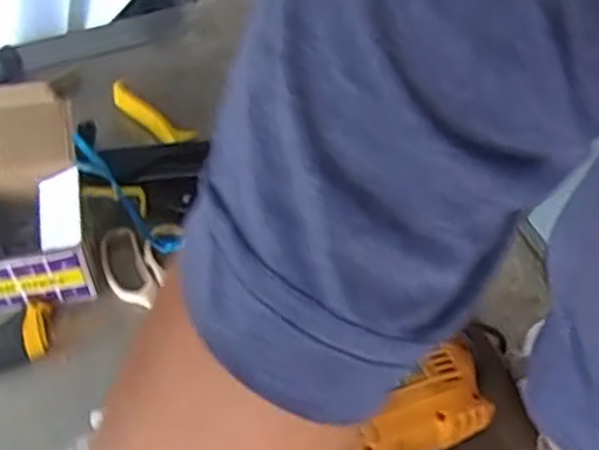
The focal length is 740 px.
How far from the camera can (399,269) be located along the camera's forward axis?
0.17m

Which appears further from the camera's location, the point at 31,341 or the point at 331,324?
the point at 31,341

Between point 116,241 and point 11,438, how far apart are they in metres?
0.19

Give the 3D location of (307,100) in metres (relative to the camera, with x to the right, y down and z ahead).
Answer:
(0.002, -0.027, 0.163)

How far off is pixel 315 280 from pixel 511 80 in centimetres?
6.1

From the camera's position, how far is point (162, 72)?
31.25 inches

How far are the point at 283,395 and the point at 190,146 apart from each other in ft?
1.69

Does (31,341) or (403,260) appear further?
(31,341)

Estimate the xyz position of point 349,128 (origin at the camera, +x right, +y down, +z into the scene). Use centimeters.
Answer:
(1.1, -2.1, 16.4)

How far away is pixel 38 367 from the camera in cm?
58.4

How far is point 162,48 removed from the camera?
80.6 centimetres

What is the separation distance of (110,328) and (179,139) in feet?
0.62

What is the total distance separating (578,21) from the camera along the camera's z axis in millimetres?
144

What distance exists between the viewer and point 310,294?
0.566ft

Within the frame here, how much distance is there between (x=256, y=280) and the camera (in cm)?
17.6

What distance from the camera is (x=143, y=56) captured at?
796 mm

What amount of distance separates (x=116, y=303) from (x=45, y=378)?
8.4 cm

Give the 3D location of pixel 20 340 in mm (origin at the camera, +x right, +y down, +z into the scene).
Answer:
(-219, 90, 580)

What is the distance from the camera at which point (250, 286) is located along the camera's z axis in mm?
176

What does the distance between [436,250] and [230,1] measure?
73.7cm
